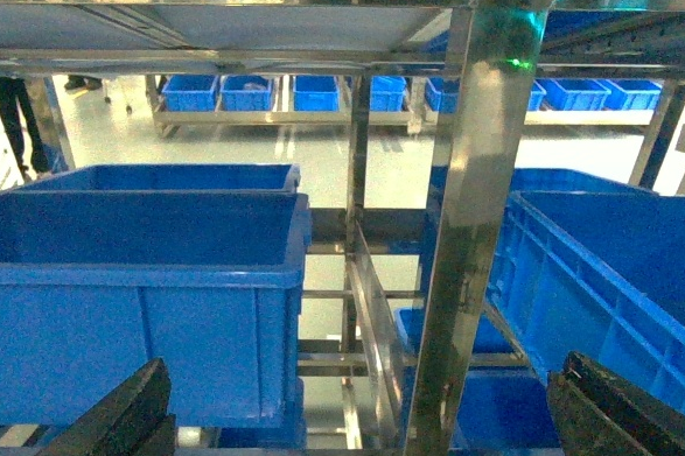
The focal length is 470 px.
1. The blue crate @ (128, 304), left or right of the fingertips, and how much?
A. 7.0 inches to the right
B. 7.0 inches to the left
B
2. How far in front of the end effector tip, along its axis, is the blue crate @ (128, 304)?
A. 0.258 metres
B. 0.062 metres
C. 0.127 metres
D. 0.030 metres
A
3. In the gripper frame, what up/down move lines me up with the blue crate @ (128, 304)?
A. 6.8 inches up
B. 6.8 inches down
B
